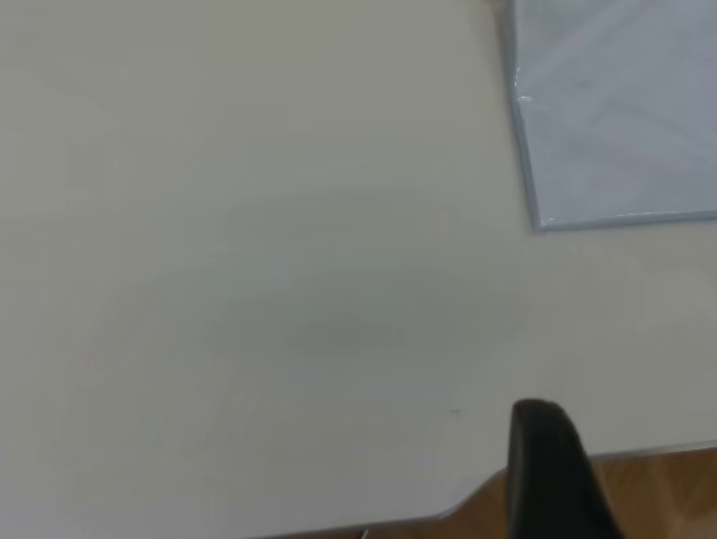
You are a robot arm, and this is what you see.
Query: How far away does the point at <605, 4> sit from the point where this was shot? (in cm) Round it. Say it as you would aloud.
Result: sixty-two centimetres
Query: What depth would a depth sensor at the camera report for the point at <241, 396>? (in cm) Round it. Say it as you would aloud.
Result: forty-eight centimetres
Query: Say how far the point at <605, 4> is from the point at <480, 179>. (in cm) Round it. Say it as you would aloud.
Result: twenty centimetres
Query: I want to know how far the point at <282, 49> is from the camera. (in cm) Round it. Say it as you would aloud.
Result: sixty-one centimetres
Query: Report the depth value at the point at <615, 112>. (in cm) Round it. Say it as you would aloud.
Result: fifty-seven centimetres
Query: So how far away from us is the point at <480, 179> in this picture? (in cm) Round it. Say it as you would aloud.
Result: fifty-five centimetres
